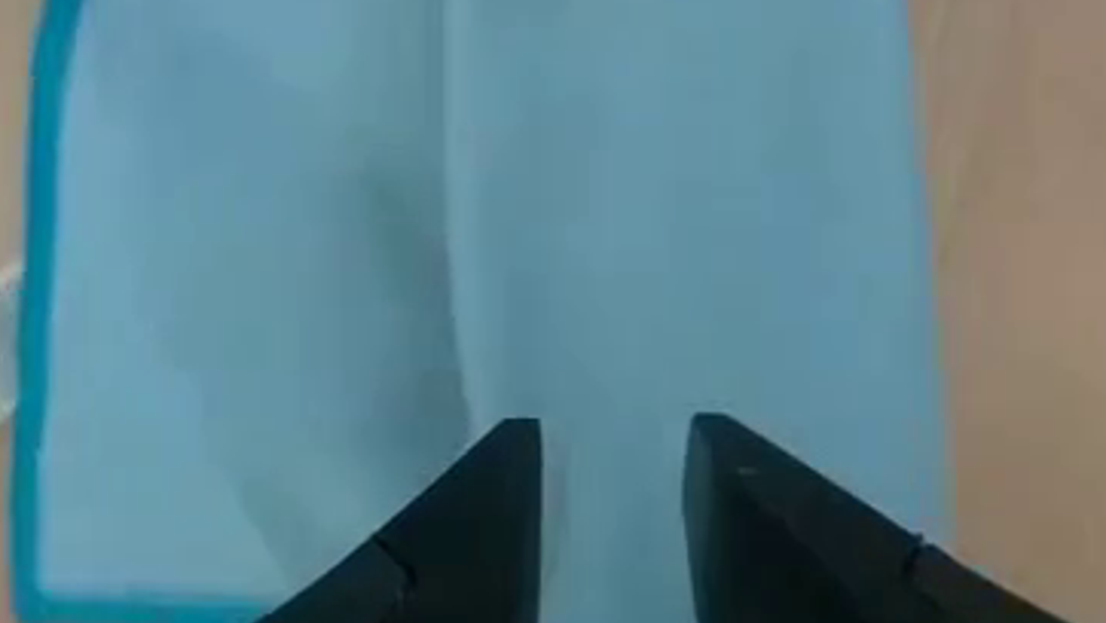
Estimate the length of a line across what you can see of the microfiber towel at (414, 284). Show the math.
Physical size ≈ 15.1 cm
Edges: (22, 284), (930, 284)
Size in pixels = 930 - 22 = 908 px
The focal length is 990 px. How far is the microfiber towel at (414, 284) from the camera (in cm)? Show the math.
Depth = focal length * physical size / size in pixels = 990 * 15.1 / 908 = 16.5 cm
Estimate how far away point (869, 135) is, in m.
0.16
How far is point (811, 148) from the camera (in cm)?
16.2
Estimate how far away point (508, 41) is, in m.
0.17
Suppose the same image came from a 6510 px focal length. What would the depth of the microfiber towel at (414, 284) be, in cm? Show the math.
Depth = focal length * physical size / size in pixels = 6510 * 15.1 / 908 = 108.3 cm
